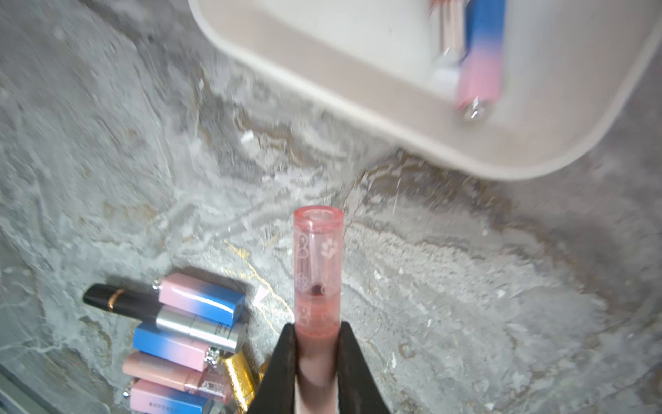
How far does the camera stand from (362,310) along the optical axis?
0.651 feet

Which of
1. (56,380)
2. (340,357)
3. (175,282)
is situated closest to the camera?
(340,357)

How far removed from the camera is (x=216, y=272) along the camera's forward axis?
216 millimetres

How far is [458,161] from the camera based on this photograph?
12.2cm

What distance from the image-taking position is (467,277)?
7.35 inches

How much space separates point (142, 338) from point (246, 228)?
13.0 centimetres

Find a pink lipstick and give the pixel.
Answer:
[318, 257]

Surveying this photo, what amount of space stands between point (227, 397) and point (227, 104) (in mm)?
247

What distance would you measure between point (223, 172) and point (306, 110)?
9.0 centimetres

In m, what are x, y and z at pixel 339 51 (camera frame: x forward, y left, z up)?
(0.191, -0.018, 0.118)

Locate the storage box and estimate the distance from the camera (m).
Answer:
(358, 107), 0.127 m

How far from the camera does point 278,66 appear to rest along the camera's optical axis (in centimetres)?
13.2

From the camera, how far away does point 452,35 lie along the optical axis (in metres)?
0.164

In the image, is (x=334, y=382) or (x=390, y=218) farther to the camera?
(x=390, y=218)

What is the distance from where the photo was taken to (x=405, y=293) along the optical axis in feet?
0.634

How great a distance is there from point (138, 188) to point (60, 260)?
0.114 m

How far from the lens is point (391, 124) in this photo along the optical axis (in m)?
0.125

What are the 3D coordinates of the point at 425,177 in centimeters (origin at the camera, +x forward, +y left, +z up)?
(18.8, -8.8, 2.0)

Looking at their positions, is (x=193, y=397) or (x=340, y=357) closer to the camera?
(x=340, y=357)
